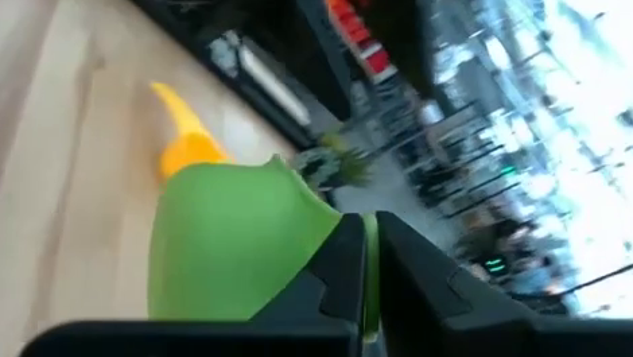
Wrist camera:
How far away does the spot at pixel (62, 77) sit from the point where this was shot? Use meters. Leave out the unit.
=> 0.37
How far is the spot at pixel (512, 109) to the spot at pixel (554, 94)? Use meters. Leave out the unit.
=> 0.41
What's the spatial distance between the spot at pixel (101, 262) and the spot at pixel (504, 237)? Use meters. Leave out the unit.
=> 4.75
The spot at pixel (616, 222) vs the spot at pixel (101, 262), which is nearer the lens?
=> spot at pixel (101, 262)
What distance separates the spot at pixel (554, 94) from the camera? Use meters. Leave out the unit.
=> 4.31
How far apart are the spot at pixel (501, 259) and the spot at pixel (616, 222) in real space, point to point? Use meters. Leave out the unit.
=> 1.10
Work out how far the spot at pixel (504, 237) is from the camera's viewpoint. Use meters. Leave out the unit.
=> 4.54
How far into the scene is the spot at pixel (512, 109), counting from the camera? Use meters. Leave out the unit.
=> 4.49
